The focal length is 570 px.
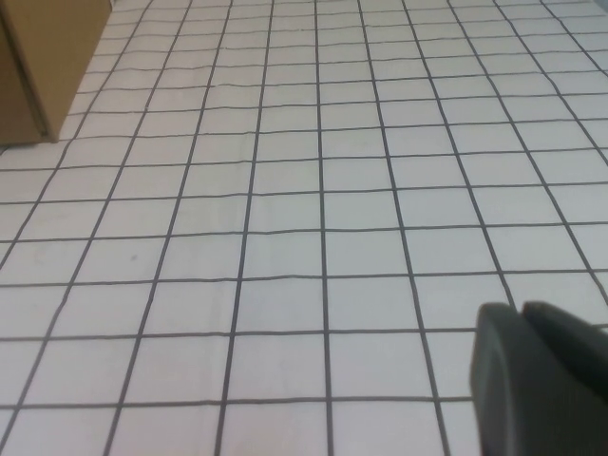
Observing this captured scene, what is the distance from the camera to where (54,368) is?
282mm

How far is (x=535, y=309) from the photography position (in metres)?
0.110

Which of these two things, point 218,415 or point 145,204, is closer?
point 218,415

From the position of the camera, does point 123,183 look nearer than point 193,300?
No

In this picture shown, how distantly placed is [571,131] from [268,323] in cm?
26.8

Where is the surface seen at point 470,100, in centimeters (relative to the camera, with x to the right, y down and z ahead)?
(13.7, -10.5, 45.3)

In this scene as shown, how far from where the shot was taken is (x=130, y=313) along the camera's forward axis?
1.001 ft

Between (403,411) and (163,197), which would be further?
(163,197)

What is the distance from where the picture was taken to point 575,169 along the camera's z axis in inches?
14.86

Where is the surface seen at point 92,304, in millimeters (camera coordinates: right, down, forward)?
(-110, 38, 312)

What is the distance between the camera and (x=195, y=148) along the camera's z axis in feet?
1.388

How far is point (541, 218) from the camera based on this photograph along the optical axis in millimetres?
343

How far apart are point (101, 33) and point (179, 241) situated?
1.155ft

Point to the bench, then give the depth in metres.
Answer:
[285,189], 0.379 metres

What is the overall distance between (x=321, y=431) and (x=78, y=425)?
10.8 centimetres

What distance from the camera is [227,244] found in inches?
13.44

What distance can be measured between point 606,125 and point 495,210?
13.5cm

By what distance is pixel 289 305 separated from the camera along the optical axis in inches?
11.90
